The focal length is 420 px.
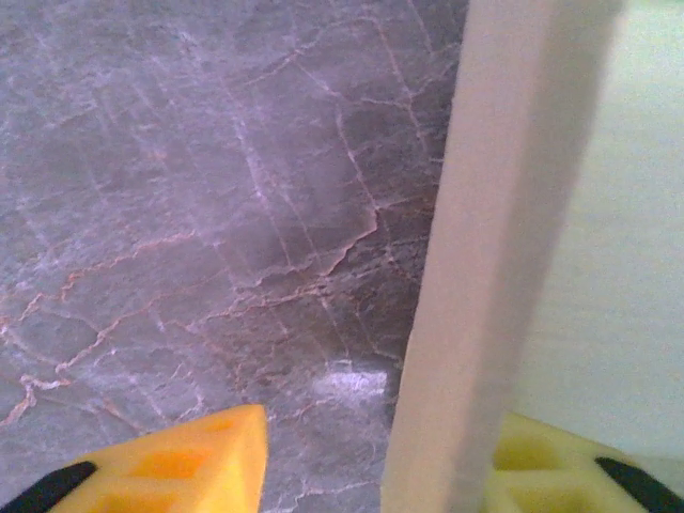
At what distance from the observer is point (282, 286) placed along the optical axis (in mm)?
98

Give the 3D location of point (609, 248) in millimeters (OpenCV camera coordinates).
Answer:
(57, -2, 87)

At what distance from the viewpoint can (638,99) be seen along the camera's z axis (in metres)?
0.078

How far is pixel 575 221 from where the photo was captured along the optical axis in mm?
86

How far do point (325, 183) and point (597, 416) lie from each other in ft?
0.276

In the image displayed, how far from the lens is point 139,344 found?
0.353 ft

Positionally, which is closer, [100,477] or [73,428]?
[100,477]

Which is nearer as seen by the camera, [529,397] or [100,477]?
[100,477]

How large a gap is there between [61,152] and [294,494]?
10.5cm

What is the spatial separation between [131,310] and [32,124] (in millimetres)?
48

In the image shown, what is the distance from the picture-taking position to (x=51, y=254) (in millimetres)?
103

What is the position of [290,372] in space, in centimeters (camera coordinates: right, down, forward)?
(-1.2, 2.9, 10.5)

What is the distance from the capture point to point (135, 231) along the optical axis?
0.099m

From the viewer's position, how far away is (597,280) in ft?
0.293

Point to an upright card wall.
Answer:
(502,214)

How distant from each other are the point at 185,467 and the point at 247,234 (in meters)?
0.048

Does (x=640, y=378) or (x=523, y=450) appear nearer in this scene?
(x=523, y=450)

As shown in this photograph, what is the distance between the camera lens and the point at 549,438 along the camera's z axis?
6.8 cm
